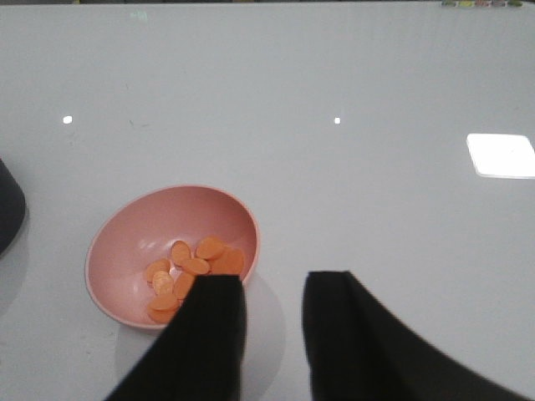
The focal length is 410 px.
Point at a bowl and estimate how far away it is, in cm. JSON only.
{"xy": [138, 236], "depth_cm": 37.5}
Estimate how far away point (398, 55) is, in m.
0.627
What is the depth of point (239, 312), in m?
0.098
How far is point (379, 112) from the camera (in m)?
0.532
